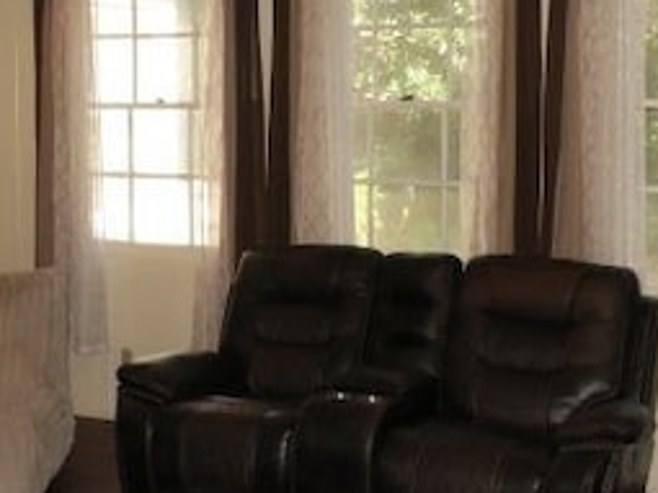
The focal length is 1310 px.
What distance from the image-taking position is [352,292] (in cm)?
492

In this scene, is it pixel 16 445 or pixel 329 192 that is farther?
pixel 329 192

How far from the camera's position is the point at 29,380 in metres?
4.90

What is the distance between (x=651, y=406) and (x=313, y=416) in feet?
3.74

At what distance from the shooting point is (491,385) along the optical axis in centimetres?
454

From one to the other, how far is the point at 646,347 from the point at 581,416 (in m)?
0.42

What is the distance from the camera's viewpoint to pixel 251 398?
4852mm

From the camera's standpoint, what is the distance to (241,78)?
18.4 ft

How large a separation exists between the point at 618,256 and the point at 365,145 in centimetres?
123

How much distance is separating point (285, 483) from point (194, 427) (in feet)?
1.25

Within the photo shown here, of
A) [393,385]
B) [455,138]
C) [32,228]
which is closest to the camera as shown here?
[393,385]

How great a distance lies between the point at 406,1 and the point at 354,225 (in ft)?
3.19

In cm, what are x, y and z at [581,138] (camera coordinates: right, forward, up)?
(95, 495, 41)

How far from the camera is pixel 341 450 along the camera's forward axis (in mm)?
4203

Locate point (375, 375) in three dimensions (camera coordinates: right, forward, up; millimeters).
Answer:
(160, 4557, -448)

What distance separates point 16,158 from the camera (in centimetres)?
650

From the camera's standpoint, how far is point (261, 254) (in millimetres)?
5163

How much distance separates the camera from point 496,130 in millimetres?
5103

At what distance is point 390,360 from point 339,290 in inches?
13.0

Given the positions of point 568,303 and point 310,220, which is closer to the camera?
point 568,303

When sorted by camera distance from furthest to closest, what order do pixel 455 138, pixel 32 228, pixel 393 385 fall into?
pixel 32 228 > pixel 455 138 > pixel 393 385

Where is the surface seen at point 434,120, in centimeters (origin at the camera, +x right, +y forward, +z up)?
(44, 547, 53)

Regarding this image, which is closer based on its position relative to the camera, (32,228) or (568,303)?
(568,303)
